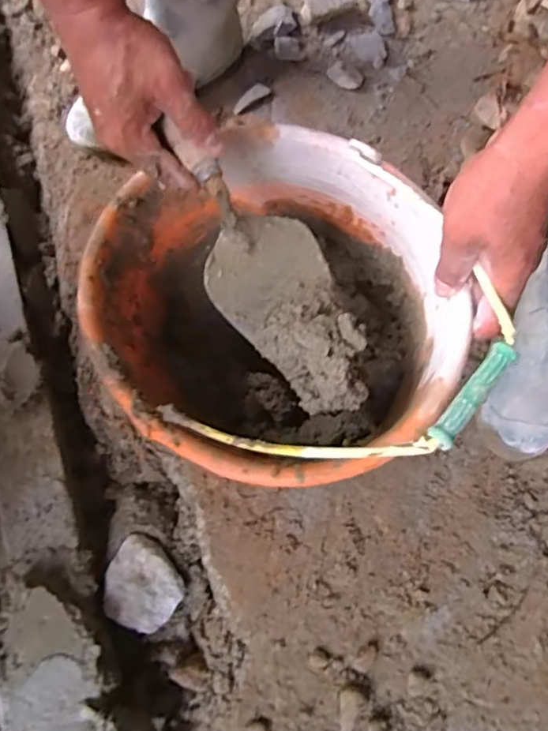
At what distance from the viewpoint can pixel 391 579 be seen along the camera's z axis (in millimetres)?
590

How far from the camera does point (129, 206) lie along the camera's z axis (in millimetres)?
483

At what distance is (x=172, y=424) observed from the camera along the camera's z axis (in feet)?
1.32

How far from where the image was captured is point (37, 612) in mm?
537

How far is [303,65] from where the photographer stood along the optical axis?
0.79 meters

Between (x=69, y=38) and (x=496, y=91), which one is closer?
(x=69, y=38)

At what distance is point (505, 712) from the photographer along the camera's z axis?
54.1cm

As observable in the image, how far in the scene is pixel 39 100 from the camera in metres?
0.81

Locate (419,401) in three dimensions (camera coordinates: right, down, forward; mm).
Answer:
(102, 25, 397)

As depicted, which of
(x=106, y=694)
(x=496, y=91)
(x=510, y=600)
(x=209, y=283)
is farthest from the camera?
(x=496, y=91)

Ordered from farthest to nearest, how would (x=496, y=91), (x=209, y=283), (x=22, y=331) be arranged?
(x=496, y=91) → (x=22, y=331) → (x=209, y=283)

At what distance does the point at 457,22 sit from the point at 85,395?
2.391 ft

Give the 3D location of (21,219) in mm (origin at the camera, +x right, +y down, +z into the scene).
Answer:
(-325, -189, 733)

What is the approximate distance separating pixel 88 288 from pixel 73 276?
0.26m

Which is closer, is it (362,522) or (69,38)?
(69,38)

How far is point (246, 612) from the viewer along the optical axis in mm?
574

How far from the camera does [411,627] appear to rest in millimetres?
575

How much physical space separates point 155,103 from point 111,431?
37.9 centimetres

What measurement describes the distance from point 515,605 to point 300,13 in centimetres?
80.8

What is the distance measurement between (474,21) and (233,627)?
0.86 meters

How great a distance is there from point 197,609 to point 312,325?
358 millimetres

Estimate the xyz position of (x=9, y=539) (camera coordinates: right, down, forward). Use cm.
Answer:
(-27.2, 17.9, 58.6)

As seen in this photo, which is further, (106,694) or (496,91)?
(496,91)
